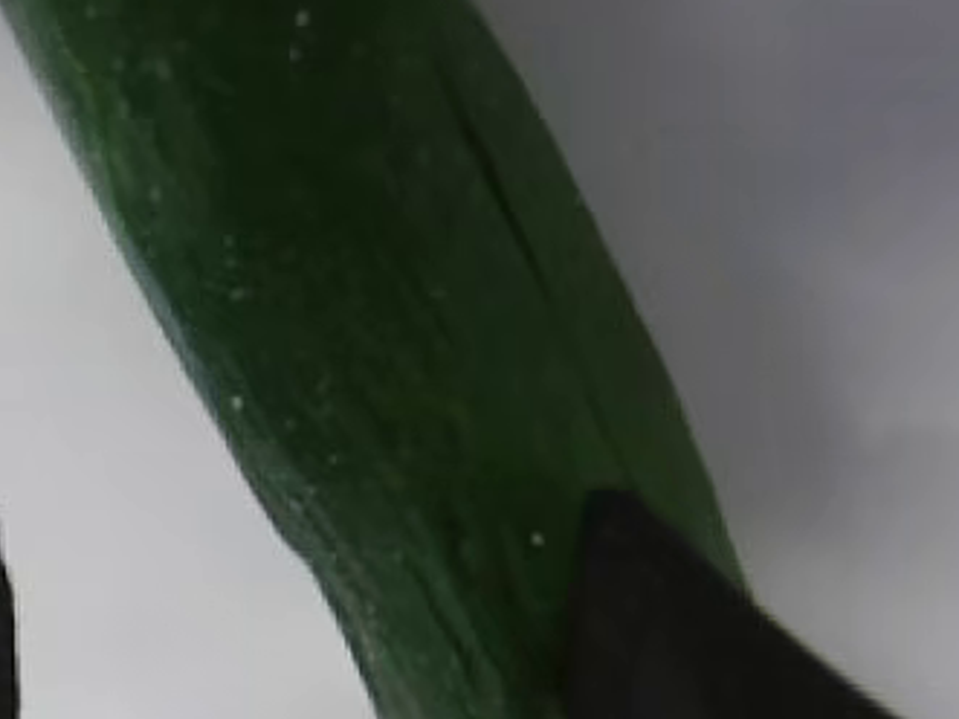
What move do the gripper fingers need, in their own frame, to reach the cucumber at (320, 320), in mm? Format: JSON Positive means right and up and forward. -> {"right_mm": 3, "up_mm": 24, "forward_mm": 6}
